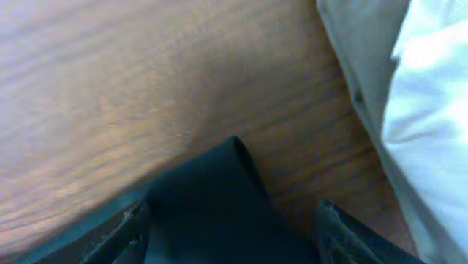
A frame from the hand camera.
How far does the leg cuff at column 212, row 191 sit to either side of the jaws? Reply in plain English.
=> The horizontal offset in the image from the tool tip to the leg cuff at column 212, row 191 is 0.3 in to the left.
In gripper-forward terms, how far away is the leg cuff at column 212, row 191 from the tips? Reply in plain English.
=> In the pointing direction, the distance still to close between the jaws and the leg cuff at column 212, row 191 is 0.6 in.
